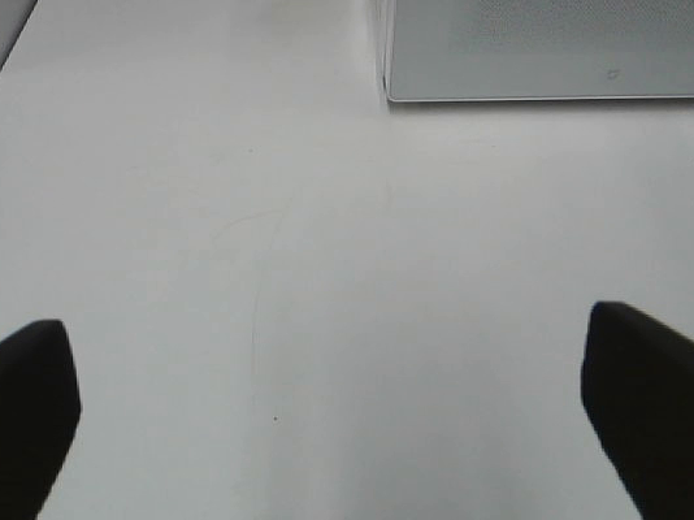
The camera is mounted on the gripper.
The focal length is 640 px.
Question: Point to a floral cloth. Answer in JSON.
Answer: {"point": null}

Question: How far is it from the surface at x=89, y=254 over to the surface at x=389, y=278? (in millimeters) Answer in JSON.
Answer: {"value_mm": 212}

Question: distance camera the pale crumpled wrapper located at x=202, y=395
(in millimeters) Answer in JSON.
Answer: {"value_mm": null}

